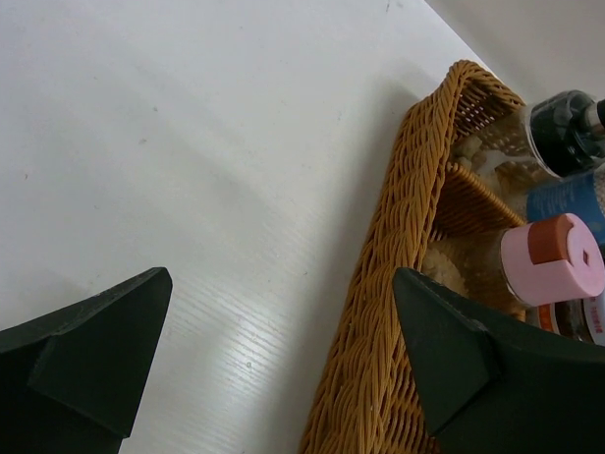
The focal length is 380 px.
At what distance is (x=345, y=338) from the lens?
0.237 metres

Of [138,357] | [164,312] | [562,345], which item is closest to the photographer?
[562,345]

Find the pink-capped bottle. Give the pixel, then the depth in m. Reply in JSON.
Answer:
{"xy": [550, 260], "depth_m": 0.200}

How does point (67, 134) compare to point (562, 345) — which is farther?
point (67, 134)

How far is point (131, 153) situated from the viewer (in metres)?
0.218

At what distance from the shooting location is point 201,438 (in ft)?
0.629

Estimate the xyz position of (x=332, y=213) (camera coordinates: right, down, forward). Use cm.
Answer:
(2.2, -1.0, 27.9)

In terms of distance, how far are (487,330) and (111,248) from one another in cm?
18.2

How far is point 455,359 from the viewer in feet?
0.303

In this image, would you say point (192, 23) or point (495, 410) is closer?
point (495, 410)

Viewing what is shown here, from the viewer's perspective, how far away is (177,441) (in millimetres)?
186

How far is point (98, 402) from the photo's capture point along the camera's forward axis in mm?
96

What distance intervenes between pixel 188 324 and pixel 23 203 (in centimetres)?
10.2

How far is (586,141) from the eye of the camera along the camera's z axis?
0.839 ft

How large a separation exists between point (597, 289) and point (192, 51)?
284 millimetres

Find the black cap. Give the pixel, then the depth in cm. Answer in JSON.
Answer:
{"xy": [567, 131], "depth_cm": 25.4}

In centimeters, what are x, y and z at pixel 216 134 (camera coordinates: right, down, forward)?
(-5.6, -6.1, 25.1)

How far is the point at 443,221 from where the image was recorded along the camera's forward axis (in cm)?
31.4

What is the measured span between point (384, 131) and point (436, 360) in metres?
0.263
